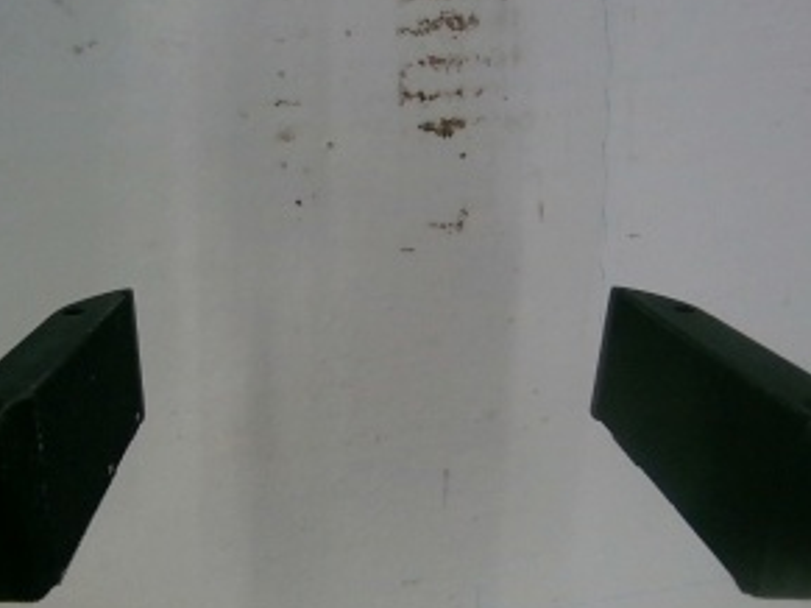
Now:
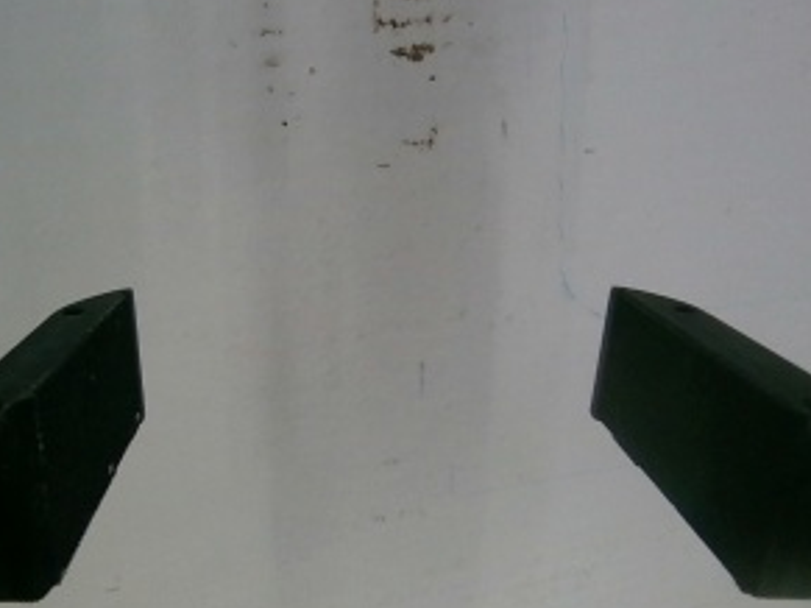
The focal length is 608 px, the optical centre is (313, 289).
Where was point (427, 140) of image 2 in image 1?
[456, 223]
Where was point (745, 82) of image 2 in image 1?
[801, 164]
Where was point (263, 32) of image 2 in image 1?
[277, 102]
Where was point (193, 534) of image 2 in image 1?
out of view
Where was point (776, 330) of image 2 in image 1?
out of view
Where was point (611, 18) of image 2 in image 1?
[657, 94]
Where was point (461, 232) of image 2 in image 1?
[492, 324]
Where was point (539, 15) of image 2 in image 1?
[579, 90]
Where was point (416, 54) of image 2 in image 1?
[446, 129]
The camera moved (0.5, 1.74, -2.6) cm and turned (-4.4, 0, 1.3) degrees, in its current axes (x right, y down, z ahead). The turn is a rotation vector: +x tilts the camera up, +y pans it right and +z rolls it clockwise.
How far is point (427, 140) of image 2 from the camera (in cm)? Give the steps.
Same point in image 1: (456, 223)
Lens distortion: small
With the camera's turn undone = (456, 223) rotated by (4.4, 0, -1.3) degrees = (456, 172)
Parallax in y = 172 − 140 = 32 px
Pixels from centre = 172 − 289 = -117 px
Depth = (focal length × move down − pixels from centre × move ahead) / parallax = (608 × 1.74 − (-117) × (-2.6)) / 32 = (1057.92 − 304.2) / 32 = 753.72 / 32 = 23.6 cm
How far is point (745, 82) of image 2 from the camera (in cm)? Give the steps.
Same point in image 1: (801, 164)
Lens distortion: small
With the camera's turn undone = (801, 164) rotated by (4.4, 0, -1.3) degrees = (807, 103)
Parallax in x = 807 − 745 = 62 px
Pixels from centre = 807 − 313 = 494 px
Depth = (focal length × move right − pixels from centre × move ahead) / parallax = (608 × 0.5 − 494 × (-2.6)) / 62 = (304 − (-1284.4)) / 62 = 1588.4 / 62 = 25.6 cm
